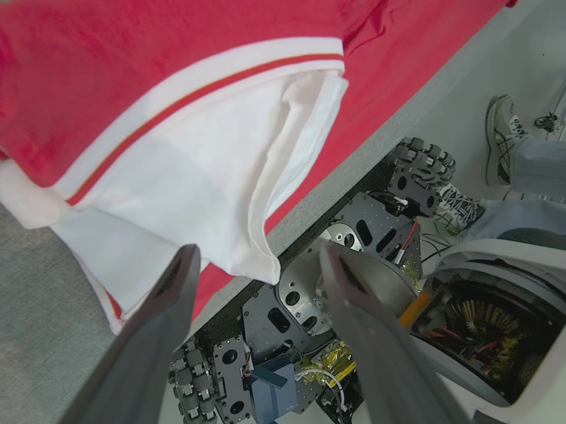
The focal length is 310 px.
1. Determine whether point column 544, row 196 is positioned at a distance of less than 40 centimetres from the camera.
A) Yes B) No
B
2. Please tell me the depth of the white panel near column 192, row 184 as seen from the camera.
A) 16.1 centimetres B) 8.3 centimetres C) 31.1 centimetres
A
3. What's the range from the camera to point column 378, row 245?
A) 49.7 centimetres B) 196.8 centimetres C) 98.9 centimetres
A
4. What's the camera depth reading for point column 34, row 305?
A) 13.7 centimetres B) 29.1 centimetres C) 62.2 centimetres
A
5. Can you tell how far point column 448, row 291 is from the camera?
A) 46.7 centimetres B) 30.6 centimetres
B
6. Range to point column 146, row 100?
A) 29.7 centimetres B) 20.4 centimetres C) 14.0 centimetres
C
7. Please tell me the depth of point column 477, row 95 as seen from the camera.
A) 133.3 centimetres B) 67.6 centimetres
B
